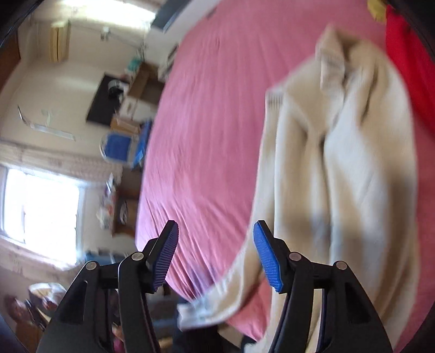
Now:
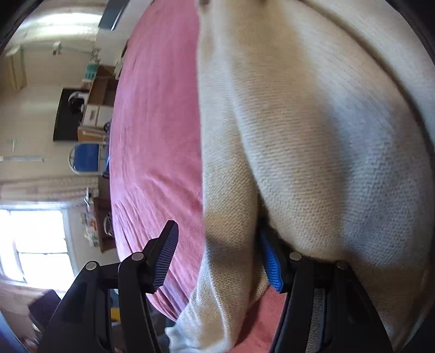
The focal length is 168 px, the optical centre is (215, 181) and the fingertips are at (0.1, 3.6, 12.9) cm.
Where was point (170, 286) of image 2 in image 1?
[200, 273]
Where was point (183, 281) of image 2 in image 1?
[216, 269]
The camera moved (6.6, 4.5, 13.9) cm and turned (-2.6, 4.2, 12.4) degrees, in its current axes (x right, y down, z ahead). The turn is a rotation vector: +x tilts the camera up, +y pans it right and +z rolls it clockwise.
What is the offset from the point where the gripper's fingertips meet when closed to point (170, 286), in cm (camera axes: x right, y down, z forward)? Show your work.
Same point in image 1: (200, 273)
Lens distortion: too large to triangulate
Estimated depth: about 21.8 cm
Right of the camera: about -7.0 cm
Down from the camera: about 16.3 cm
From the fingertips = (right, down, depth) - fingertips = (-7.0, 16.3, 21.8) - (0.1, 3.6, 12.9) = (-7.1, 12.7, 8.9) cm
Between the fingers? no
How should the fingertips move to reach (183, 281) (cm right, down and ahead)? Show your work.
Same point in image 1: (216, 269)
Lens distortion: too large to triangulate
Estimated depth: about 19.1 cm
Right of the camera: about -4.2 cm
Down from the camera: about 13.1 cm
From the fingertips = (right, down, depth) - fingertips = (-4.2, 13.1, 19.1) - (0.1, 3.6, 12.9) = (-4.3, 9.5, 6.2) cm
Between the fingers? no
